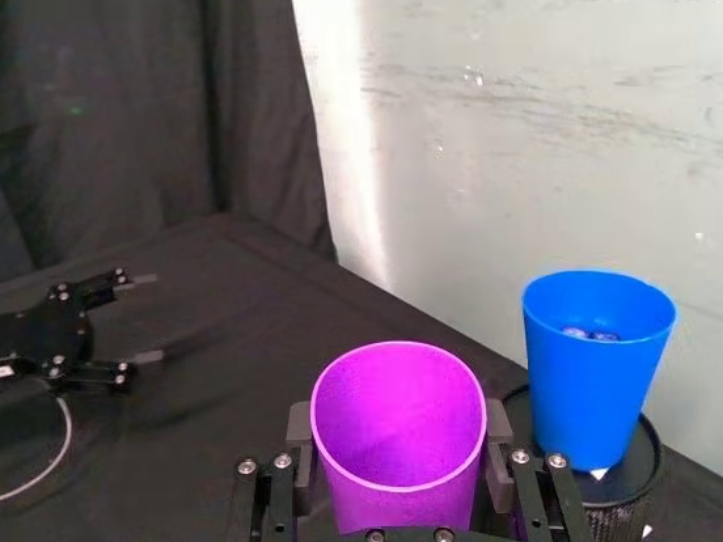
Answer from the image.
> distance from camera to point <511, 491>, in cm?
~14.0 cm
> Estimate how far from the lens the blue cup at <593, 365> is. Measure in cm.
~21.2 cm
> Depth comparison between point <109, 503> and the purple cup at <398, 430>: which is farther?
point <109, 503>
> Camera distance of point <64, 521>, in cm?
~36.5 cm
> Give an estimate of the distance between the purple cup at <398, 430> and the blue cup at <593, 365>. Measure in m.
~0.089 m
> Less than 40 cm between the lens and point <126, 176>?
no
